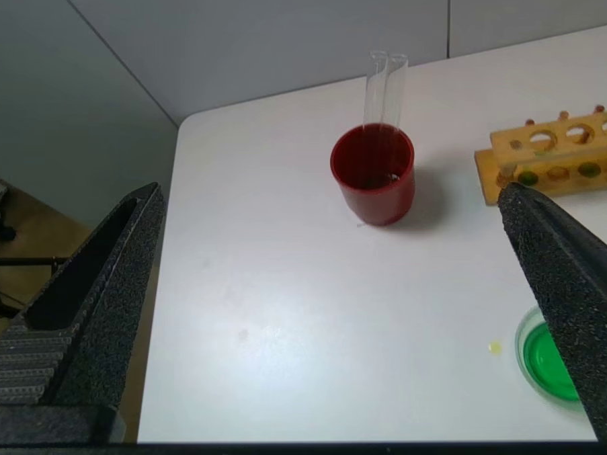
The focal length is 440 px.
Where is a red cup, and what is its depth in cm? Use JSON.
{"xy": [373, 151], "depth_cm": 47.8}
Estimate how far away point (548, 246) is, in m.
0.099
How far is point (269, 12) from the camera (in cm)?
50.6
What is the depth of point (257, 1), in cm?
49.2
